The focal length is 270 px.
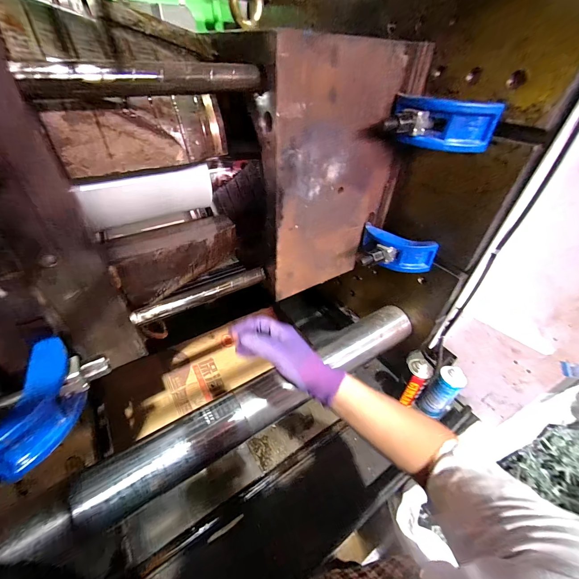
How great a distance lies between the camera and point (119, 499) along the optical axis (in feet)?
1.534

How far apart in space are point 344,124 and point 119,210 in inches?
18.94

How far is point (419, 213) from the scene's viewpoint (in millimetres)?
681

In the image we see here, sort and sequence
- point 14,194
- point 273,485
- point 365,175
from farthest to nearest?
point 273,485 > point 365,175 > point 14,194

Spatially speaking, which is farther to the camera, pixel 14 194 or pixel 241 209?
pixel 241 209

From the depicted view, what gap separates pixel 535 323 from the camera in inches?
25.05

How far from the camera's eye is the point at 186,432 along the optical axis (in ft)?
1.783

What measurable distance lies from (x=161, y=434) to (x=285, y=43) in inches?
27.24

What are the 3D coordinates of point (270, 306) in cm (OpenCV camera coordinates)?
(-9.3, 8.3, 131.7)

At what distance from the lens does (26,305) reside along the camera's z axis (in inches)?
15.22

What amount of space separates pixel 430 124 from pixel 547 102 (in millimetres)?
162

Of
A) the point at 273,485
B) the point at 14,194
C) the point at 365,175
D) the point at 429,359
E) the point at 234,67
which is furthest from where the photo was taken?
the point at 429,359

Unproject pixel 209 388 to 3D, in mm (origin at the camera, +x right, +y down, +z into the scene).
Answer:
(-344, 429, 1181)

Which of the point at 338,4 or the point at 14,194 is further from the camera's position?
the point at 338,4

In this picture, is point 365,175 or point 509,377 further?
point 509,377

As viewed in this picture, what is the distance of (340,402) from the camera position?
0.383 m

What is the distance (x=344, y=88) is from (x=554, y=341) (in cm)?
69.3

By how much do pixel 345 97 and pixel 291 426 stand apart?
0.792 m

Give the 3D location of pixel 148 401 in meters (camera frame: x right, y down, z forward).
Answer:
(-0.558, 0.444, 1.082)

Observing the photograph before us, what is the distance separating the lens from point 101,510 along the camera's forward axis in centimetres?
45.5

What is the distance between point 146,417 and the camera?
3.489 ft

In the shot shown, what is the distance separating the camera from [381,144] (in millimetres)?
585

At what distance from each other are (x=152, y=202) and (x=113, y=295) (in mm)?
248
